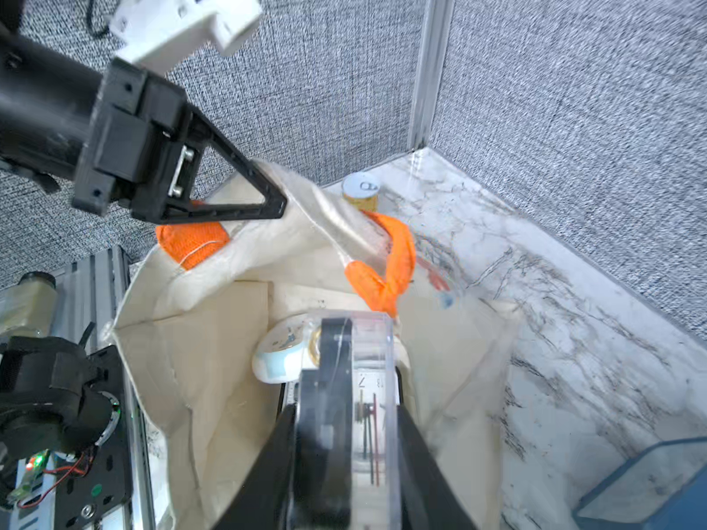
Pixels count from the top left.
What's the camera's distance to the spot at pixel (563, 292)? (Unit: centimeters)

Approximately 50.7 cm.

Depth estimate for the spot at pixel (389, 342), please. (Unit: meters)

Approximately 0.090 m.

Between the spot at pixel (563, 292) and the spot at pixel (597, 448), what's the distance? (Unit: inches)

Approximately 8.9 in.

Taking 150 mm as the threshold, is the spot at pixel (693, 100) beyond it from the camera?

Yes.

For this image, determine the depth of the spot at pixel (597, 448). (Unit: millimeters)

Approximately 363 mm.

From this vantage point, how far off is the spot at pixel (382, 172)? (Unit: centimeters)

Approximately 73.1 cm.

